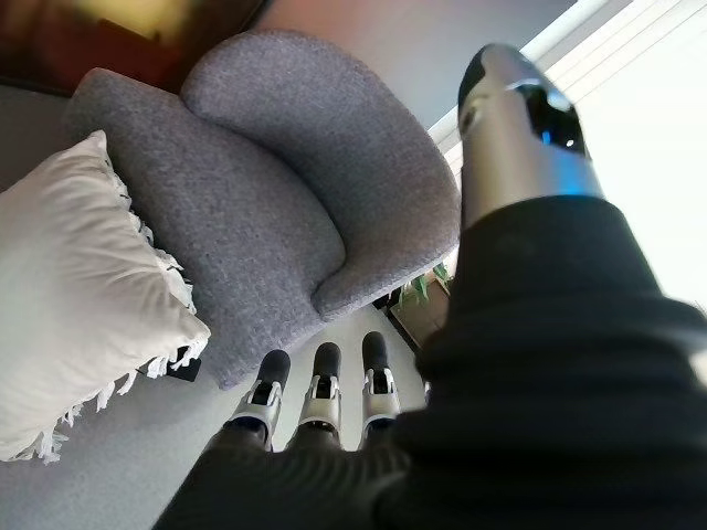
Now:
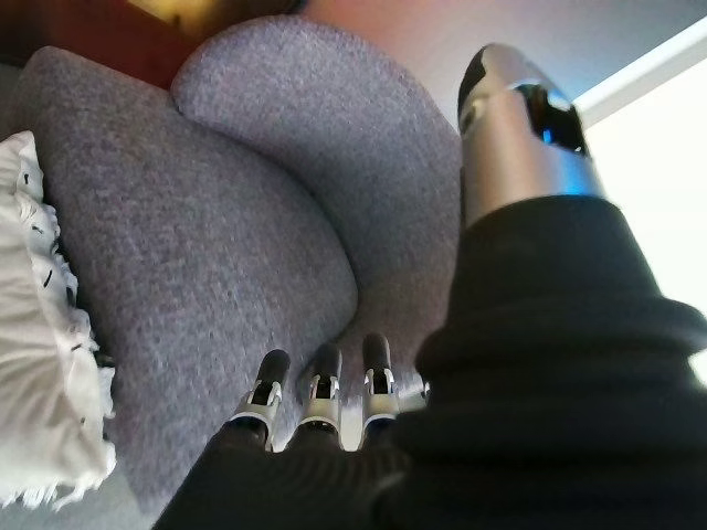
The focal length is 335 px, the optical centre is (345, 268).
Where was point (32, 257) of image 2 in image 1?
[128, 213]
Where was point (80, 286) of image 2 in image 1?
[155, 235]
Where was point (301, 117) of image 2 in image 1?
[282, 106]
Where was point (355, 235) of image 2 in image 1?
[336, 201]
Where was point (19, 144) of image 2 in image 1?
[97, 139]
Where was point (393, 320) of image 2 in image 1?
[375, 254]
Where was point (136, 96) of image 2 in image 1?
[161, 100]
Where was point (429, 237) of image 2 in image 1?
[395, 193]
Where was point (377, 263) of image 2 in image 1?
[357, 220]
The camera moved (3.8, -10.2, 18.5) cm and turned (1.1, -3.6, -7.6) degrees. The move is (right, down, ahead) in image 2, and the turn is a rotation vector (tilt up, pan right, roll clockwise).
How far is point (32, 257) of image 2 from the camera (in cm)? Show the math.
Match in image 1: (128, 213)
Lens distortion: small
Corrected for the turn = (128, 213) rotated by (-1.1, 3.6, 7.6) degrees = (166, 196)
Disparity in x = 166 - 32 = 134 px
Pixels from centre = 166 - 345 = -179 px
Depth = (focal length * move right - pixels from centre * move ahead) / disparity = (335 * 3.8 - (-179) * 18.5) / 134 = (1273 - (-3311.5)) / 134 = 4584.5 / 134 = 34.2 cm
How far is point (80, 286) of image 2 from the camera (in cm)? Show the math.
Match in image 1: (155, 235)
Lens distortion: small
Corrected for the turn = (155, 235) rotated by (-1.1, 3.6, 7.6) degrees = (188, 220)
Disparity in x = 188 - 80 = 108 px
Pixels from centre = 188 - 345 = -157 px
Depth = (focal length * move right - pixels from centre * move ahead) / disparity = (335 * 3.8 - (-157) * 18.5) / 108 = (1273 - (-2904.5)) / 108 = 4177.5 / 108 = 38.7 cm
